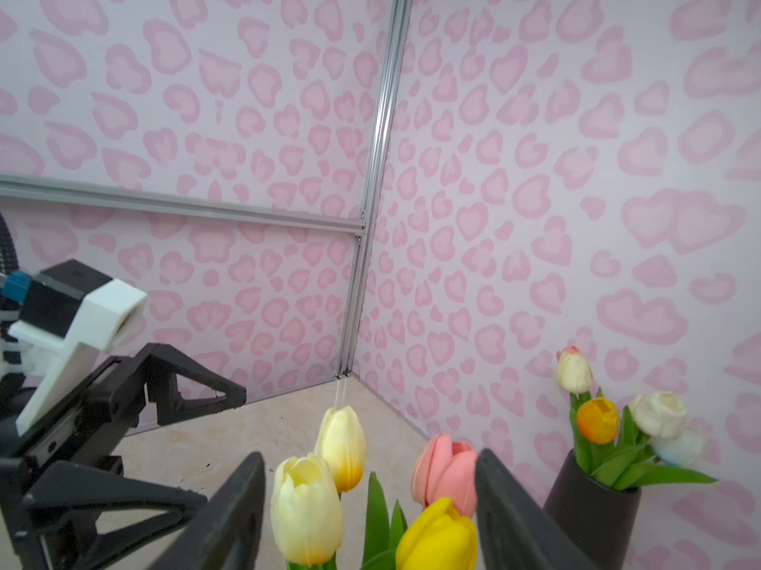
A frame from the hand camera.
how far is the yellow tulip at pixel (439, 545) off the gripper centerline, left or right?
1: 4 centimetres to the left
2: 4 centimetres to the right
2
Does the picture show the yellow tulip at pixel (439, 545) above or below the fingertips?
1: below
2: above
1
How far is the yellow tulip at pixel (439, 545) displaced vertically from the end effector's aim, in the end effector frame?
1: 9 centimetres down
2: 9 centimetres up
1
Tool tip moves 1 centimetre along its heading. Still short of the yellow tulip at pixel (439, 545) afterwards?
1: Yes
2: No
1
